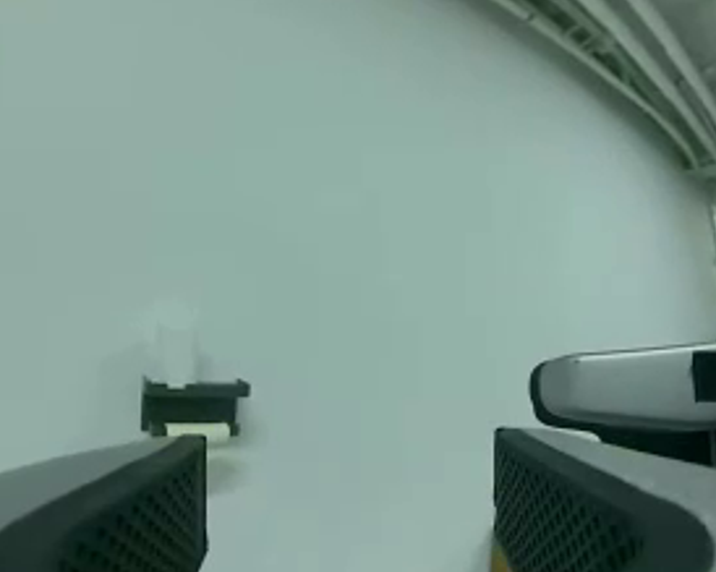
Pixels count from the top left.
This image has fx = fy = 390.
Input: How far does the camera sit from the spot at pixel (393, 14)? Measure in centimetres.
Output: Close to 114.8cm.
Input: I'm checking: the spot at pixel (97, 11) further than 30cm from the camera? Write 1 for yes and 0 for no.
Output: 1
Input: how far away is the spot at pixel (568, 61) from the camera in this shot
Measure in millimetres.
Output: The camera is 1875mm from the spot at pixel (568, 61).
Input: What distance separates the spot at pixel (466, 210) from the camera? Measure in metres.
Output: Looks like 1.193m.
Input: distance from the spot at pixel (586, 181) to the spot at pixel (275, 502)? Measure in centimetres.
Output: Around 185.7cm.
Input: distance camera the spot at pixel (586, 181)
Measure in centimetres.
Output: The camera is 171.8cm from the spot at pixel (586, 181).
